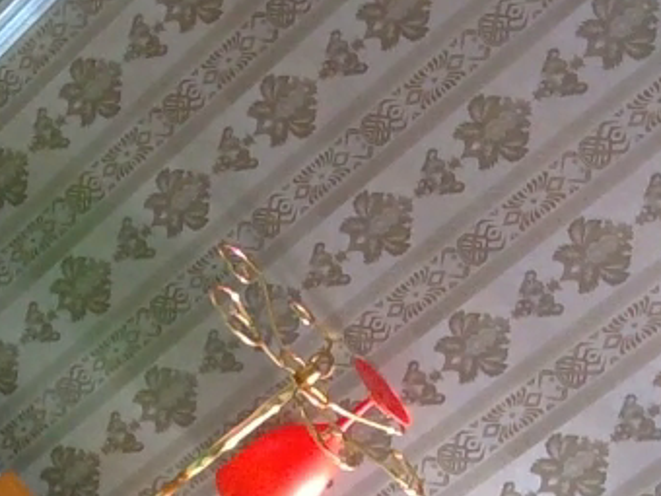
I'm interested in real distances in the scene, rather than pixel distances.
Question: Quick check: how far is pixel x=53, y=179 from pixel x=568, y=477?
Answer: 57.4 cm

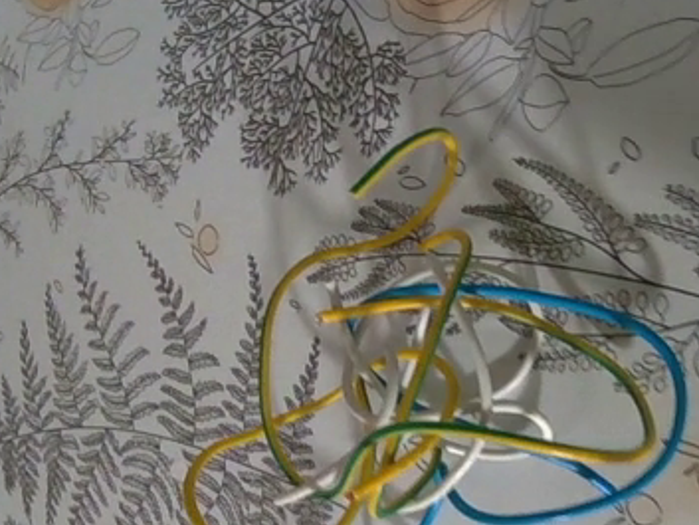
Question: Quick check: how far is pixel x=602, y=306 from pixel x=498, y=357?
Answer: 2.2 cm

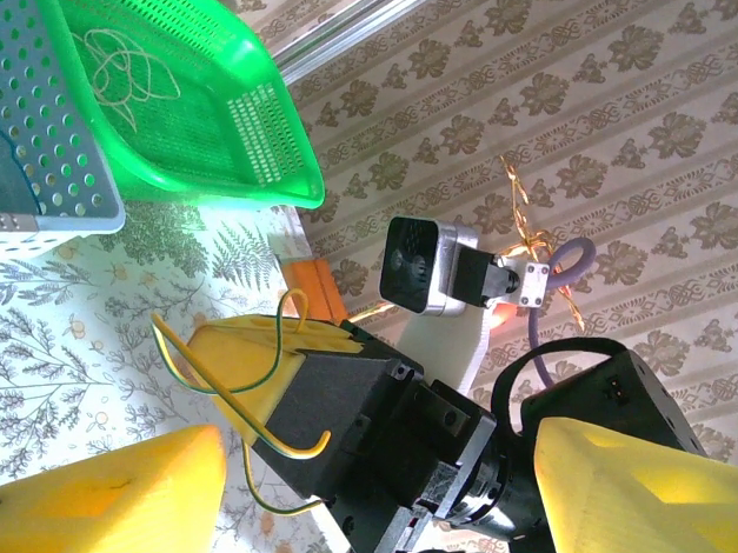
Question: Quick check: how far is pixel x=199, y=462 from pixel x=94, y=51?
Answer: 51.5 cm

